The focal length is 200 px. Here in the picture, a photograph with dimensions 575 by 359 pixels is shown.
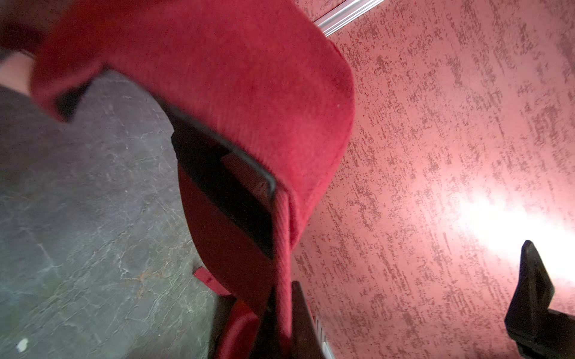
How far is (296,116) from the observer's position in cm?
7.3

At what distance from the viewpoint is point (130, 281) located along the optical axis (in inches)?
9.06

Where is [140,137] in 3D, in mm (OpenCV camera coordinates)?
(-223, -60, 313)

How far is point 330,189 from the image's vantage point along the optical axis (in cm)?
59.3

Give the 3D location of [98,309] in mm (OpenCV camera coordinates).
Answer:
(-182, 120, 196)

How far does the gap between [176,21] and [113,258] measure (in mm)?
260

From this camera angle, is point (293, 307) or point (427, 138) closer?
point (293, 307)

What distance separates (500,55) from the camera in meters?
0.460

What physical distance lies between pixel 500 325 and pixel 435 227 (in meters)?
0.318

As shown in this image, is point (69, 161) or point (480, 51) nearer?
point (69, 161)

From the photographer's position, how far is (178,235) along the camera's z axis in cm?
31.0

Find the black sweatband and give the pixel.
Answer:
(224,186)

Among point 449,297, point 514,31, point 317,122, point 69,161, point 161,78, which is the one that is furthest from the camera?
point 449,297

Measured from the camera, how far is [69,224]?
0.199 meters

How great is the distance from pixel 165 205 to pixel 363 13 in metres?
0.600

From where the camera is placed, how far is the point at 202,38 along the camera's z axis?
62 mm

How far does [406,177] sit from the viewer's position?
544 millimetres

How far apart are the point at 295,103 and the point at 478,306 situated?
80.9 centimetres
